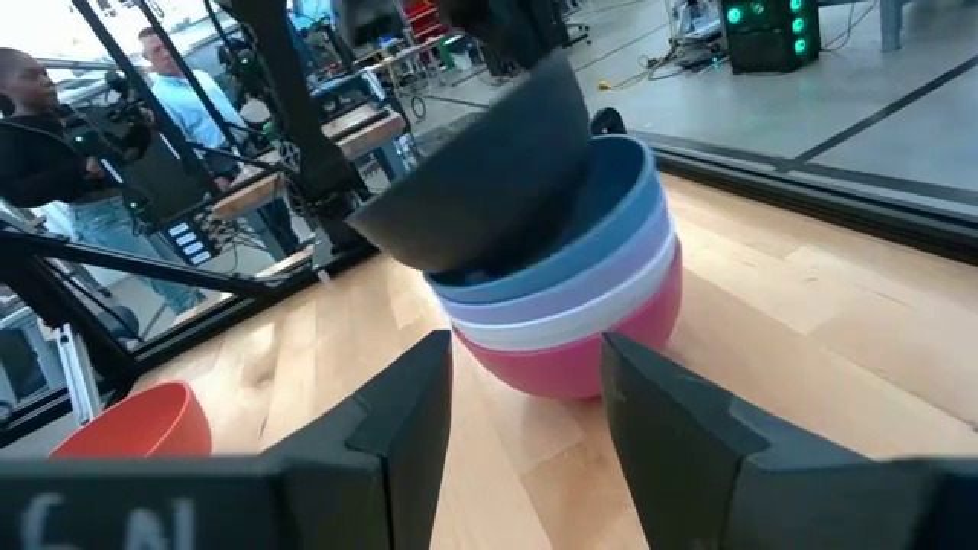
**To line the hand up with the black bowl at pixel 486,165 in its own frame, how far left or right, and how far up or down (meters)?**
Shift 0.011 m to the left and 0.024 m up.

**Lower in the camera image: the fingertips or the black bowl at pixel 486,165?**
In the camera image, the fingertips appear lower than the black bowl at pixel 486,165.

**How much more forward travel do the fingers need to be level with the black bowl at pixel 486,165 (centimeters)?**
Looks like 12.1 cm.

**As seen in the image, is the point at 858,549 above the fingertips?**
No.

